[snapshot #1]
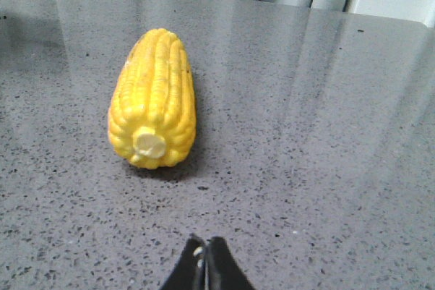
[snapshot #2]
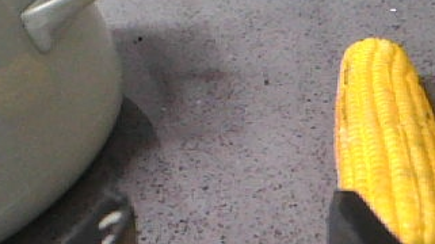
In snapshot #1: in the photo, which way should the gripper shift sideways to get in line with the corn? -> left
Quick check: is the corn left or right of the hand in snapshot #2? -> right
